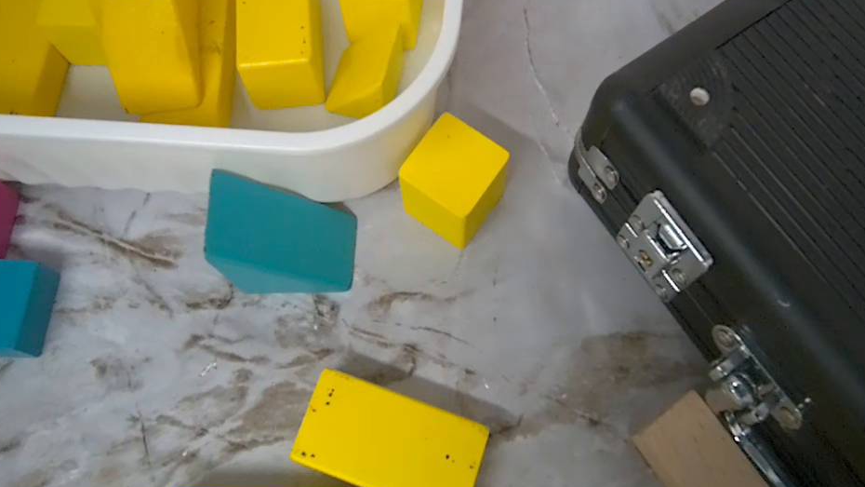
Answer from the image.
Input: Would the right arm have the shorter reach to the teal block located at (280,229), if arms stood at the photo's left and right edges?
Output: No.
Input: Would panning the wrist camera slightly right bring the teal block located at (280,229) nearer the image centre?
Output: No.
